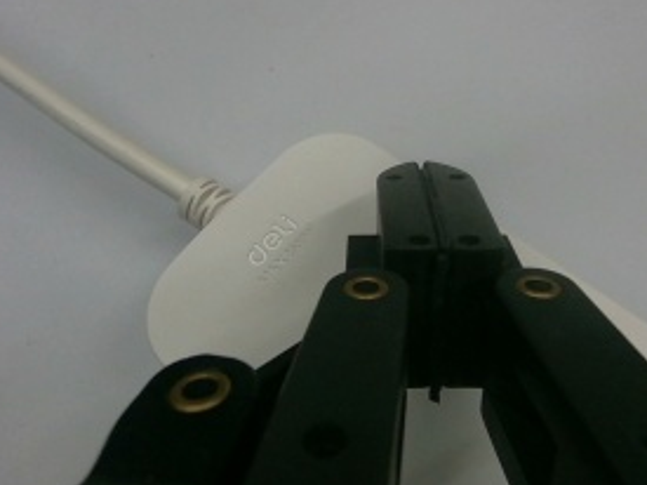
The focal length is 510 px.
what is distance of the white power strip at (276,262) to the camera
Around 112 mm
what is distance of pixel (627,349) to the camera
Around 61 mm
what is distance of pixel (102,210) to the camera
Around 163 mm
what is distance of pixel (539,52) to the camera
Around 172 mm
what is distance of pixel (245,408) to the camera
Around 61 mm
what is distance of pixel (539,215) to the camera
Around 146 mm
